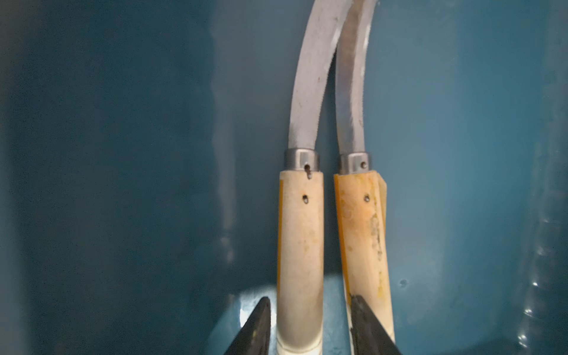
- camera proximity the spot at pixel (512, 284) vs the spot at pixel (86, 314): the spot at pixel (86, 314)
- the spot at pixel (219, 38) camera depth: 3.5 in
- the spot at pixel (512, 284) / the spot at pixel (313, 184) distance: 7.0 in
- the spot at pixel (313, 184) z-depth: 3.3 in
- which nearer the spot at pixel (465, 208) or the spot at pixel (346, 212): the spot at pixel (346, 212)
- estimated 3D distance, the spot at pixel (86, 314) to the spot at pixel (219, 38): 5.4 in
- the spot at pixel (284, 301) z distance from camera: 3.4 in
